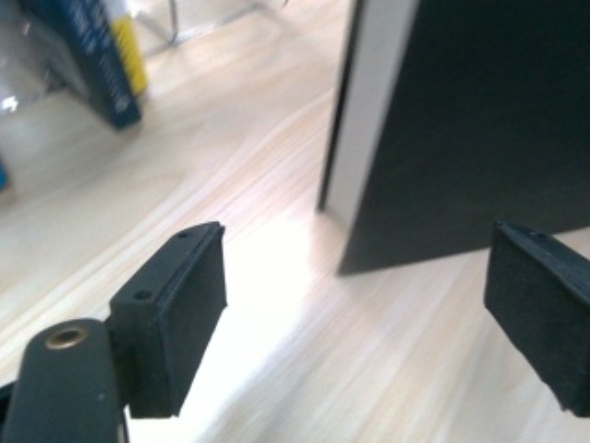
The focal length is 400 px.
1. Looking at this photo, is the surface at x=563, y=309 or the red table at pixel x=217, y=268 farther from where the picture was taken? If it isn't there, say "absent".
absent
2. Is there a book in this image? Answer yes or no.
yes
